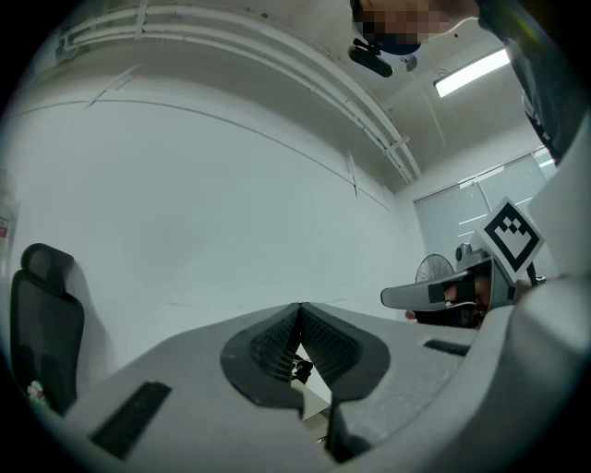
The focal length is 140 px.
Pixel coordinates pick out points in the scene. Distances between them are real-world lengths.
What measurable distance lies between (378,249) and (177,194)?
1.677 metres

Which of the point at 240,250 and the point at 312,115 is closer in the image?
the point at 240,250

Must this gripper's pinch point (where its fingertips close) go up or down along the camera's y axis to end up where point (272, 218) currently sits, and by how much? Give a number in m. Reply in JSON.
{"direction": "up", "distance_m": 0.146}

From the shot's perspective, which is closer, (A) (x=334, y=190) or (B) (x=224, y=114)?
(B) (x=224, y=114)

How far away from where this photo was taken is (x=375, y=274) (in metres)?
1.201

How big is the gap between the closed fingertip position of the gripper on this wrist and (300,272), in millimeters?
692

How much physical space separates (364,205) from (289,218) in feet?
3.274

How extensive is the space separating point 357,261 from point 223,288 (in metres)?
0.991

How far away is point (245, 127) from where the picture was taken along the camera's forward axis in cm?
83.7

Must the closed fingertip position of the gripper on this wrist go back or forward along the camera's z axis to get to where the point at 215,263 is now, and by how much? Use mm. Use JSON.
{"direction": "forward", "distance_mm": 450}

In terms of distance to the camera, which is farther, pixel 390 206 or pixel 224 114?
pixel 390 206

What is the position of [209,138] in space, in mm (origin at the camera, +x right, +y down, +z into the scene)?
(-543, -599, 671)

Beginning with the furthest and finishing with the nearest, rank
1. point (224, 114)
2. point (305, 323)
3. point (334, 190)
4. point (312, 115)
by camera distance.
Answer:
point (312, 115), point (334, 190), point (224, 114), point (305, 323)

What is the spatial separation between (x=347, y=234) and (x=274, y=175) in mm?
726

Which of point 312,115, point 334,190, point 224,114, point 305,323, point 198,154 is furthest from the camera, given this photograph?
point 312,115

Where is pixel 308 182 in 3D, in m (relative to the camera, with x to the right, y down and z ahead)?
(0.090, -0.402, 1.023)

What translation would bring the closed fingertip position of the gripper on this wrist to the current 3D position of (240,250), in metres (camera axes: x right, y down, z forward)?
(-0.279, 0.023, 0.526)

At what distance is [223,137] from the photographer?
0.724 metres

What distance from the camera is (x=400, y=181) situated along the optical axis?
2194 millimetres

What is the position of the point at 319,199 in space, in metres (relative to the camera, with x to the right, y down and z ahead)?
(0.168, -0.274, 1.035)

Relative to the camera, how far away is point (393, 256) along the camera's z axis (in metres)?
1.550

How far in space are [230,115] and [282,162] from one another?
55.6 cm

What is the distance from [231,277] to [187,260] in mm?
204

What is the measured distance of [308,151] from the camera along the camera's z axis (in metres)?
1.139

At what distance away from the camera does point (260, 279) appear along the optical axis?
2.139ft

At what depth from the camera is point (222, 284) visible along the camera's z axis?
55.2 cm

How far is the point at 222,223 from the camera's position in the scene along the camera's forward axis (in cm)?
62.0
